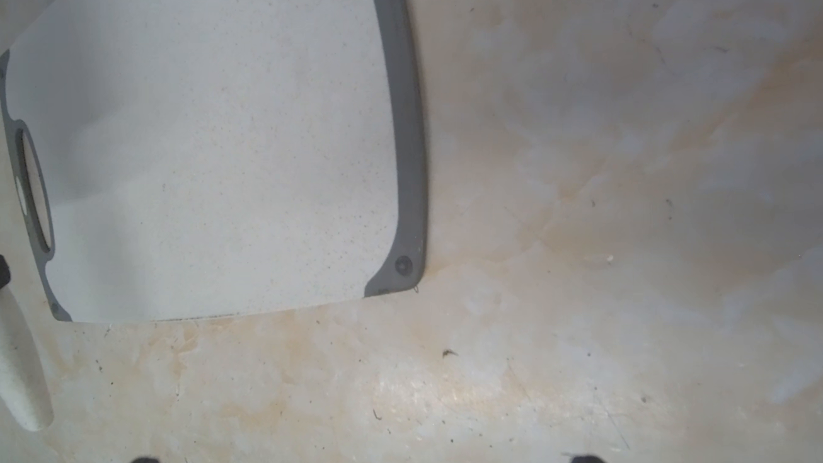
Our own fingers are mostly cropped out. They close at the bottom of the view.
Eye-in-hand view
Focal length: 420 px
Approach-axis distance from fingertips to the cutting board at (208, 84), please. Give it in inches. 6.6
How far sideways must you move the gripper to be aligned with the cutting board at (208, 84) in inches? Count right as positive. -3.4
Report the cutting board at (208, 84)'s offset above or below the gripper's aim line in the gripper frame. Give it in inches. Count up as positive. +1.7
